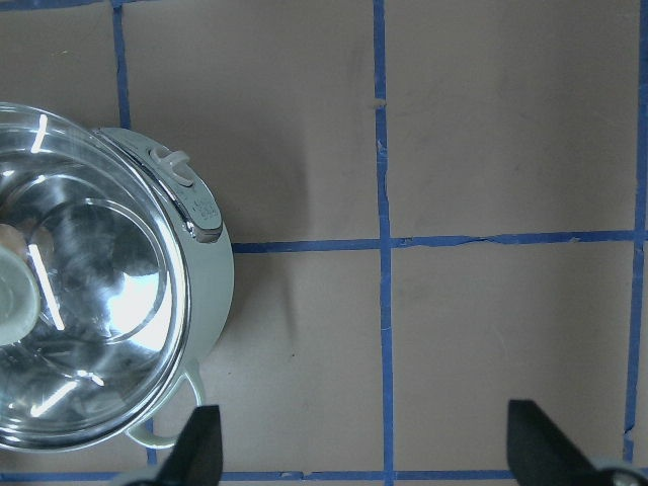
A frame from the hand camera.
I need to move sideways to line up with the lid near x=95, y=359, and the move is twenty-two centimetres to the left.
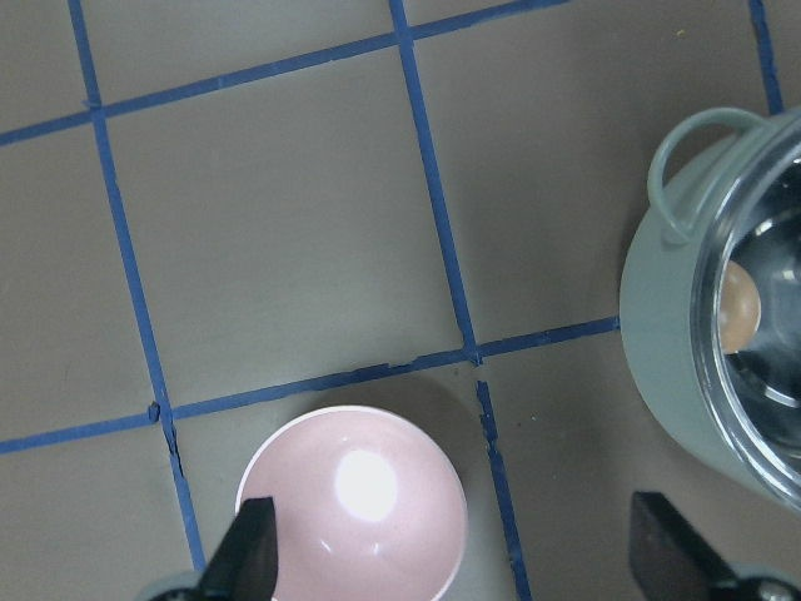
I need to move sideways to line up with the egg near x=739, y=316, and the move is twenty-one centimetres to the right.
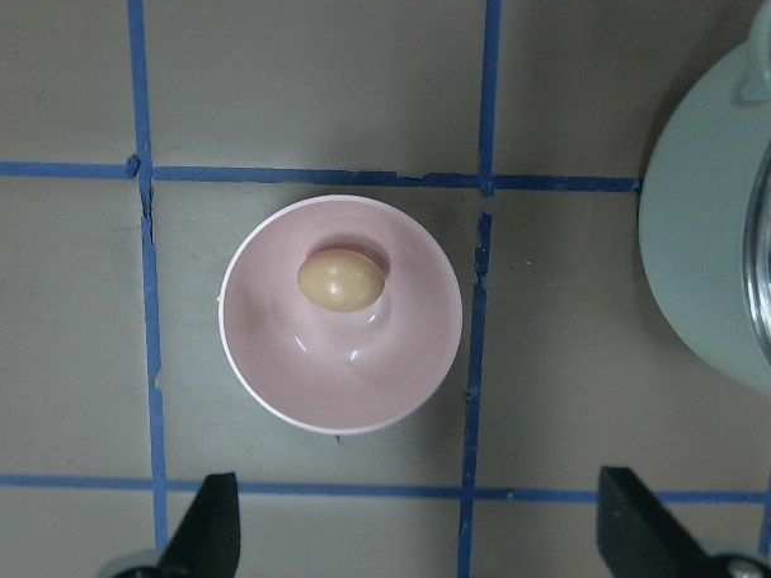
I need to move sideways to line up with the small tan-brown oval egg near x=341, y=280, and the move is three centimetres to the left.
